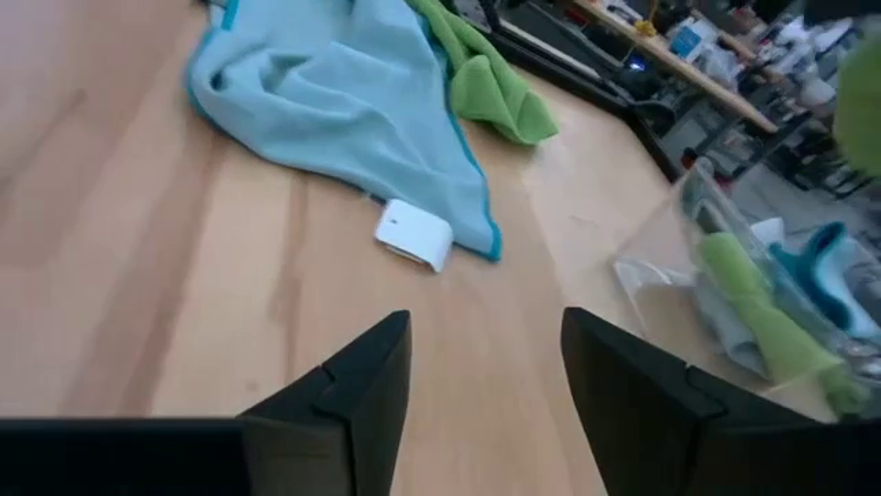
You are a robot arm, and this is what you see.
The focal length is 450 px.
vector from the fingertips to the white tag, camera axes (x forward, y left, z up), in centimetres? -> (16.4, 2.7, 2.9)
